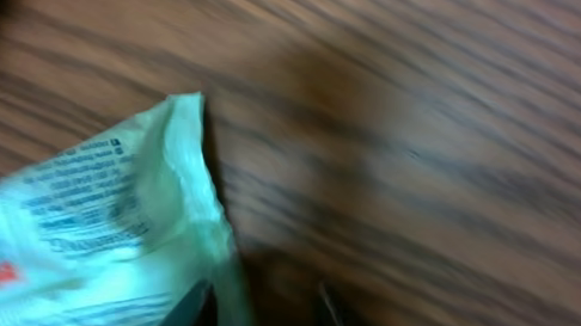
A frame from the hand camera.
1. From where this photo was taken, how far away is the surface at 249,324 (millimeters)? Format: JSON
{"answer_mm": 100}
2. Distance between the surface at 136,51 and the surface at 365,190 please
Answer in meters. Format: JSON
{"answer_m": 0.071}
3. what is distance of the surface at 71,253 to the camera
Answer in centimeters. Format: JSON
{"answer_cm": 9.6}
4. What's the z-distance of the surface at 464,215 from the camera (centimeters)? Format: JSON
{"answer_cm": 9.8}
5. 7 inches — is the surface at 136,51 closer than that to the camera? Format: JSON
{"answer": true}
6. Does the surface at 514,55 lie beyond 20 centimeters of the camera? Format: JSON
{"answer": false}
